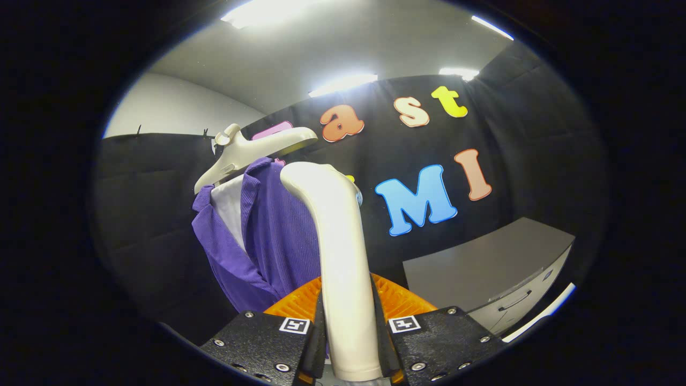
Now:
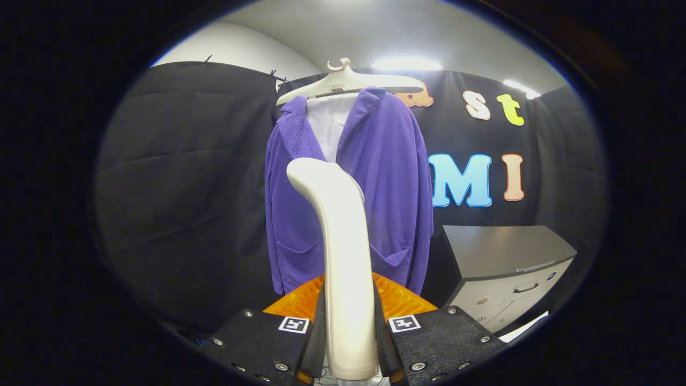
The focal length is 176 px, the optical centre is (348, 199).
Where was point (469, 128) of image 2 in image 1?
[409, 141]
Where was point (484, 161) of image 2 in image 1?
[435, 171]
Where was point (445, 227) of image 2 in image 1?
[405, 264]
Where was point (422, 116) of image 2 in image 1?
[357, 146]
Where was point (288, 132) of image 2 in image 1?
[202, 235]
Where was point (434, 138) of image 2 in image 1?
[375, 165]
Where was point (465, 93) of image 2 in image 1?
[396, 102]
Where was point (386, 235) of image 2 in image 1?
hidden
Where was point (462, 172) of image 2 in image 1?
[414, 192]
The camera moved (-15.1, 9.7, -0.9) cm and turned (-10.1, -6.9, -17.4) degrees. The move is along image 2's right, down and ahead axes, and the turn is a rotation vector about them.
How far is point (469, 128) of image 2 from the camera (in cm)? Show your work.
Match in image 1: (409, 141)
Lens distortion: too large to triangulate
Estimated depth ≈ 70.6 cm
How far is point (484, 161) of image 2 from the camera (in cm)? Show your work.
Match in image 1: (435, 171)
Lens distortion: too large to triangulate
Estimated depth ≈ 70.2 cm
